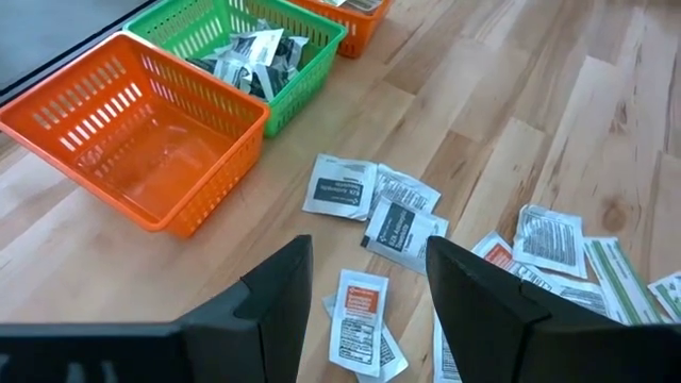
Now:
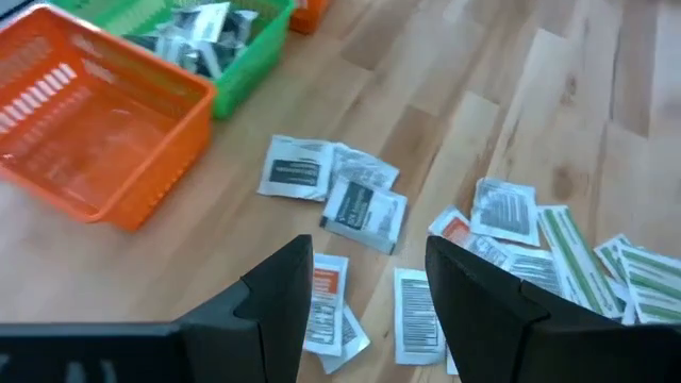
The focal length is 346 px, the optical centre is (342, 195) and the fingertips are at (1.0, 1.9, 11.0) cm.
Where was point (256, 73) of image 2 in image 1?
[306, 96]
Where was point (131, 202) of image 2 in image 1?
[188, 213]
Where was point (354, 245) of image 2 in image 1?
[394, 266]
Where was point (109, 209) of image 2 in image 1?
[170, 219]
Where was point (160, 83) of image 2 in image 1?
[217, 103]
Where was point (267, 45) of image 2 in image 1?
[318, 70]
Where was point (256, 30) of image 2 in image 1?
[308, 55]
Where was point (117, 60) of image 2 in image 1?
[180, 81]
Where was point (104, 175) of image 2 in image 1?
[163, 186]
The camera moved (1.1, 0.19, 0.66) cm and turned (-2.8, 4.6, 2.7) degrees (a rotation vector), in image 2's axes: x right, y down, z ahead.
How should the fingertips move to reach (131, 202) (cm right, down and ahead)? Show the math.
In image 1: (188, 213)
Lens distortion: small
Without the rotation = (188, 213) rotated by (2.8, -4.6, -2.7) degrees = (154, 205)
Parallax in x = 154 - 131 = 23 px
Pixels from centre = 154 - 342 = -188 px
Depth = (focal length * move right - pixels from centre * move ahead) / parallax = (346 * 1.1 - (-188) * 0.66) / 23 = (380.6 - (-124.08)) / 23 = 504.68 / 23 = 21.9 cm
Right of the camera: about -13.5 cm
Down from the camera: about 0.5 cm
Offset = (right, down, depth) - fingertips = (-13.5, 0.5, 21.9) - (1.0, 1.9, 11.0) = (-14.5, -1.4, 10.9) cm
Between the fingers? no
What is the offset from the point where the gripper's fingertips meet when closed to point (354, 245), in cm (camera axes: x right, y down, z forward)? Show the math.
In image 1: (394, 266)
Lens distortion: small
Without the rotation = (394, 266) rotated by (2.8, -4.6, -2.7) degrees = (368, 246)
Parallax in x = 368 - 354 = 14 px
Pixels from centre = 368 - 342 = 26 px
Depth = (focal length * move right - pixels from centre * move ahead) / parallax = (346 * 1.1 - 26 * 0.66) / 14 = (380.6 - 17.16) / 14 = 363.44 / 14 = 26.0 cm
Right of the camera = (x - centre x) * depth / focal length = (354 - 342) * 26.0 / 346 = 0.9 cm
Down from the camera = (y - centre y) * depth / focal length = (245 - 195) * 26.0 / 346 = 3.8 cm
Offset = (right, down, depth) - fingertips = (0.9, 3.8, 26.0) - (1.0, 1.9, 11.0) = (-0.1, 1.9, 15.0) cm
Between the fingers? no
